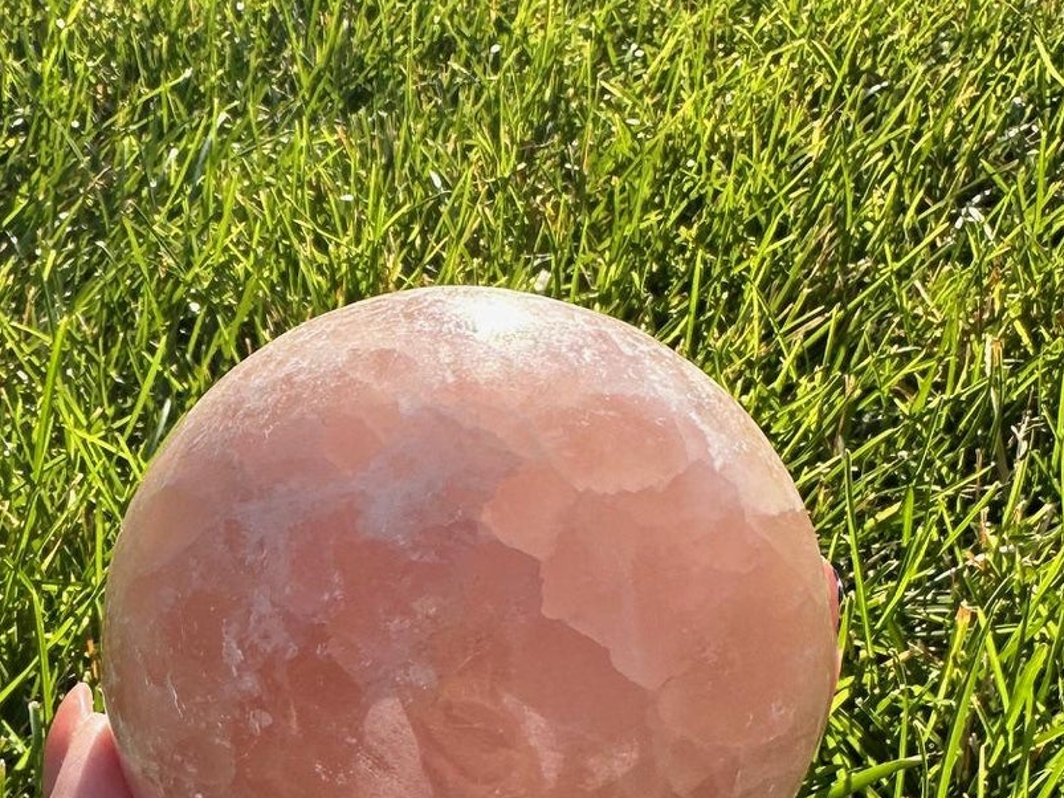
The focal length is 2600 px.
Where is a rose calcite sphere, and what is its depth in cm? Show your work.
Pixel: (467, 646)
Edge pixels: (104, 685), (830, 605)
Size in the image = √((830 − 104)² + (685 − 605)²) = 730 px
True size ≈ 7.0 cm
Distance = focal length × true size / size in the image = 2600 × 7.0 / 730 = 24.9 cm
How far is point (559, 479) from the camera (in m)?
0.248
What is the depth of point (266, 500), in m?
0.251
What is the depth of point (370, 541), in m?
0.246
